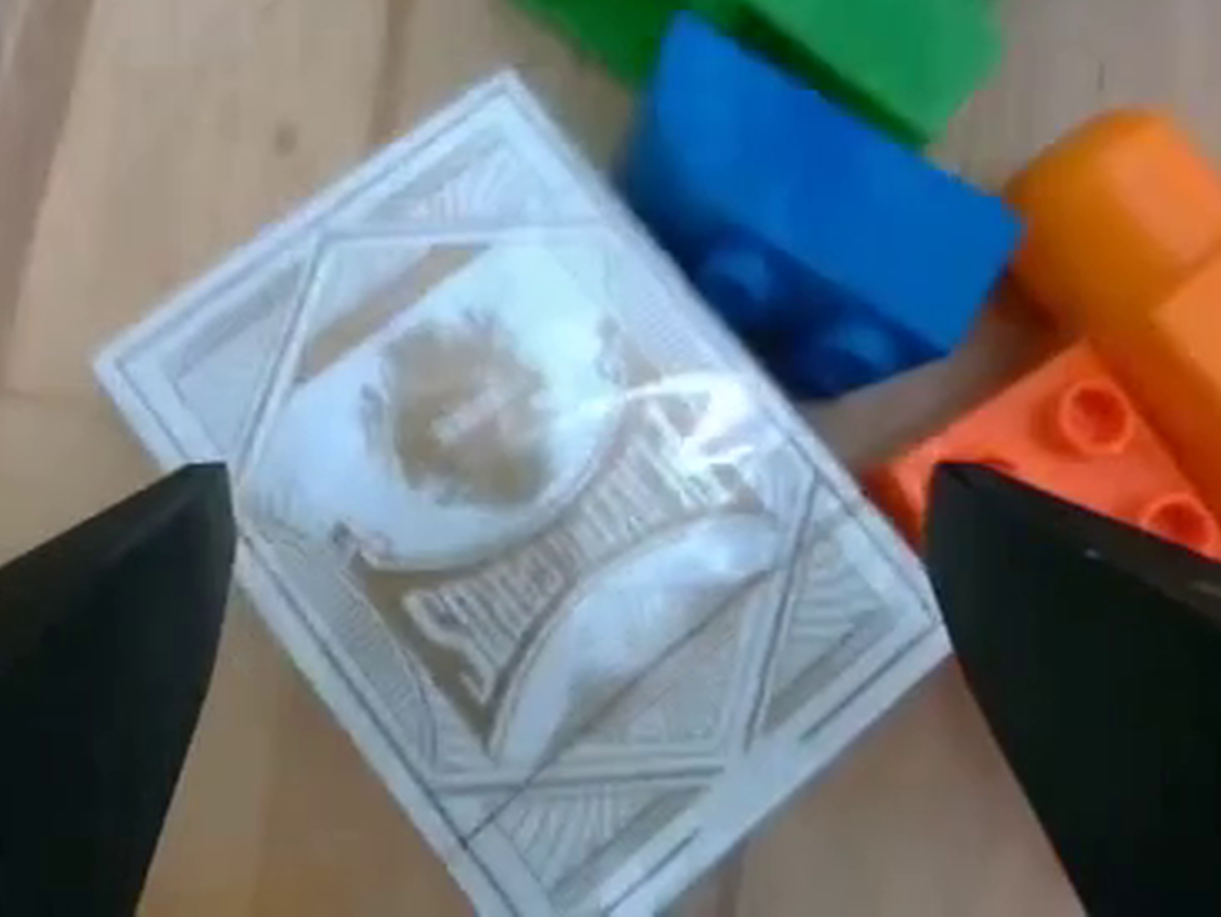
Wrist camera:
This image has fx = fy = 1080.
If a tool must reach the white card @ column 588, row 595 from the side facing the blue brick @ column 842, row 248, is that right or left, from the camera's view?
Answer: right
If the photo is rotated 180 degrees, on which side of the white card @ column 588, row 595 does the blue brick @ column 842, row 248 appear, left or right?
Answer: left
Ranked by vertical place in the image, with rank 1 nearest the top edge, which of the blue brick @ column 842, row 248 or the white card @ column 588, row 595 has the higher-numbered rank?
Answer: the white card
